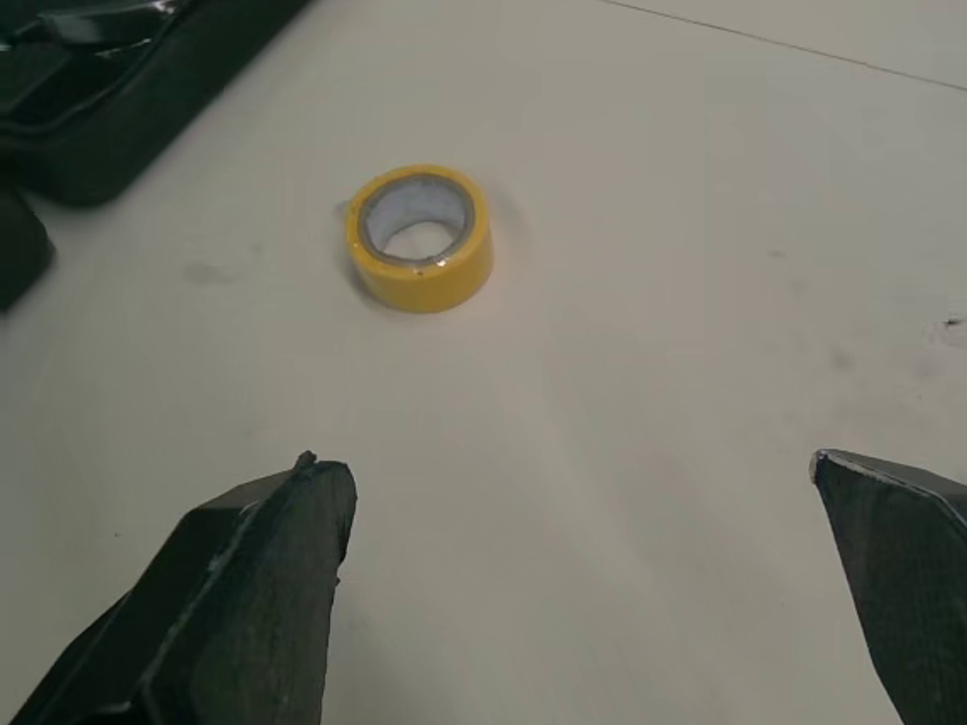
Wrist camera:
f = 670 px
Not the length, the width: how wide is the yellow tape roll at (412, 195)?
4.2 centimetres
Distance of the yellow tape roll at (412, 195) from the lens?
21.9 centimetres
